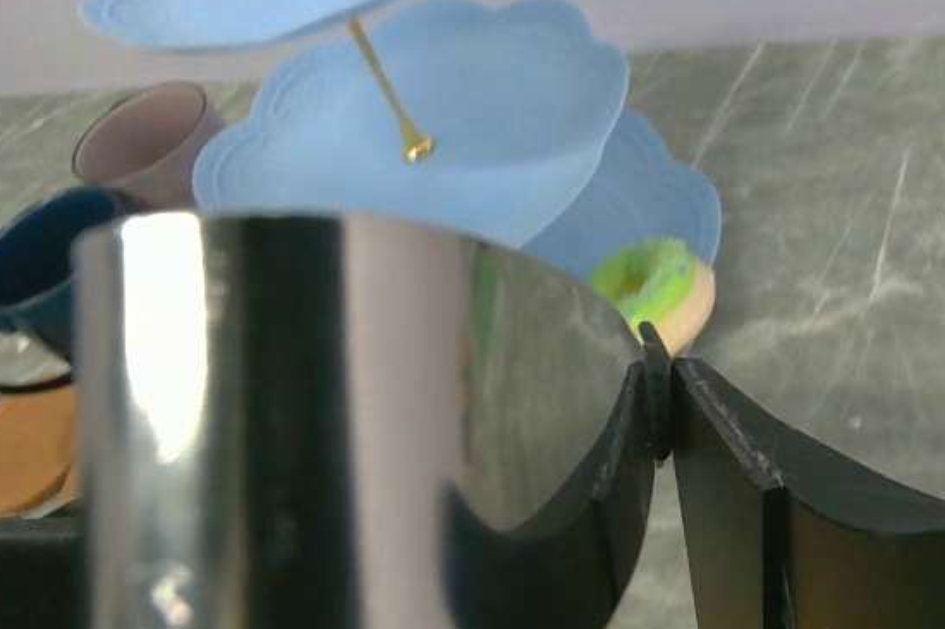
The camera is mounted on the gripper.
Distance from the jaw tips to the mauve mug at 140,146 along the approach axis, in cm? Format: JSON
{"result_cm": 29.7}

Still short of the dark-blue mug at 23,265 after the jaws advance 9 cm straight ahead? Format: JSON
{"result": true}

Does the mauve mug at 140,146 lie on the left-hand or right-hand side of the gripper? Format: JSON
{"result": "left"}

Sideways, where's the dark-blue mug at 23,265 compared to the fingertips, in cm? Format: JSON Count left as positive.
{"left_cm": 31.0}

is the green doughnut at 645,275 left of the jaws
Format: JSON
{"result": false}

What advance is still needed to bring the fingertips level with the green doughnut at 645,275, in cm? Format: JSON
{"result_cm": 13.8}

